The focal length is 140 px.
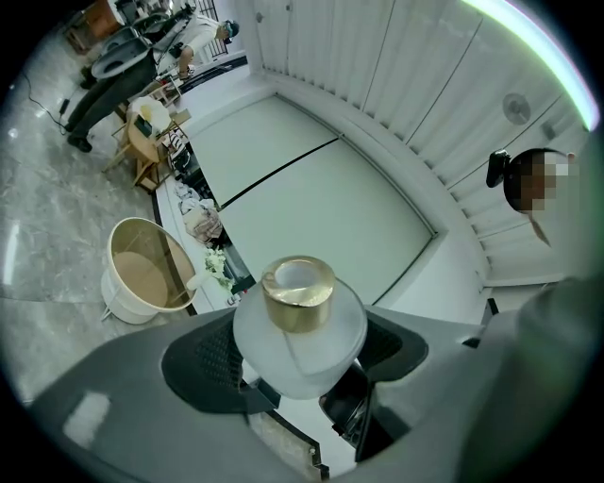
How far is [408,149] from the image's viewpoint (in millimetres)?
1327

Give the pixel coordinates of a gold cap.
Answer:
[298,292]

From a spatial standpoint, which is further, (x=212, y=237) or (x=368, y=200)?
(x=368, y=200)

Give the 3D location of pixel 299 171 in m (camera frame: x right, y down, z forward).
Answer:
(-0.021, -0.815, 1.608)

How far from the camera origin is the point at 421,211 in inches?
56.09

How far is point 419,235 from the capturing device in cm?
142.2

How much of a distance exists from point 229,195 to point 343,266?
149.3cm

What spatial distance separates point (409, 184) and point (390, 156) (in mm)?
408

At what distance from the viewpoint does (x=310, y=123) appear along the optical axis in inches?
71.97

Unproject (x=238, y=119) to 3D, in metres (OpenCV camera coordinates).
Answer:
(-1.086, -2.069, 1.906)

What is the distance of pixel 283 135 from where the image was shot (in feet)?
5.769

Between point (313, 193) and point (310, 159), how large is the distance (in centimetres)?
50.3

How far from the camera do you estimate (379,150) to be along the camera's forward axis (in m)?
1.465

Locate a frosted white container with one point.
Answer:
(300,335)

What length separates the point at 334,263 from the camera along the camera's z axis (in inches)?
53.66

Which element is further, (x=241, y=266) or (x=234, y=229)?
(x=241, y=266)

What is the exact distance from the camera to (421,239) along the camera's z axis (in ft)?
4.634

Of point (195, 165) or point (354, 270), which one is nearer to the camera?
point (354, 270)

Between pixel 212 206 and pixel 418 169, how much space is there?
96.58 inches
